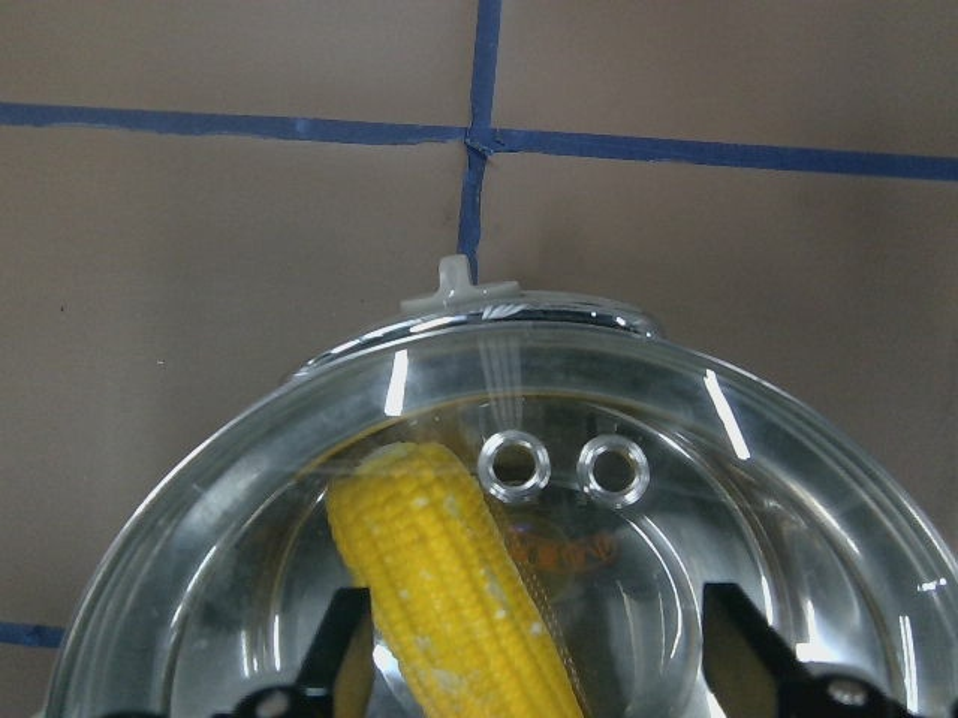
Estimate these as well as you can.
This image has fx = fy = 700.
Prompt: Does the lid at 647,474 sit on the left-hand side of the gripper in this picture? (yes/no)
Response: no

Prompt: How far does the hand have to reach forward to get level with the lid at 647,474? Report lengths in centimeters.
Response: 9.3

